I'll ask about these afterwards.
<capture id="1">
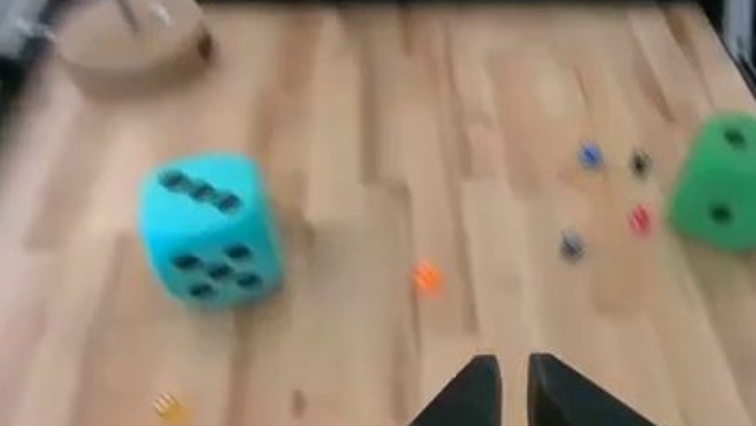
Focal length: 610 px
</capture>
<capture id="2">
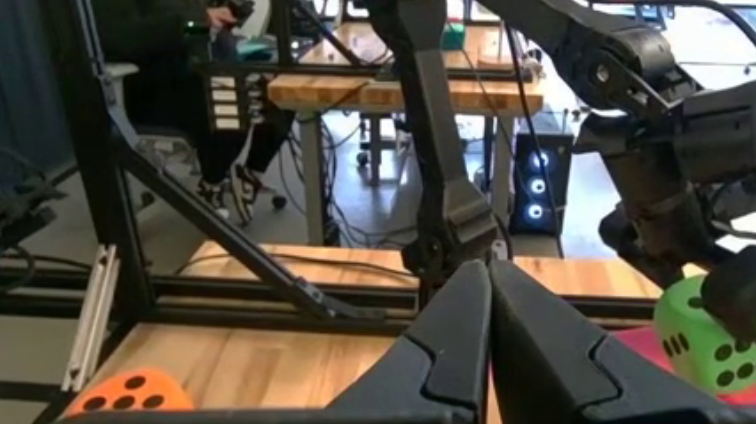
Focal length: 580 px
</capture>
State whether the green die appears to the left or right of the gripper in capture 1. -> right
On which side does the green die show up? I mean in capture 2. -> right
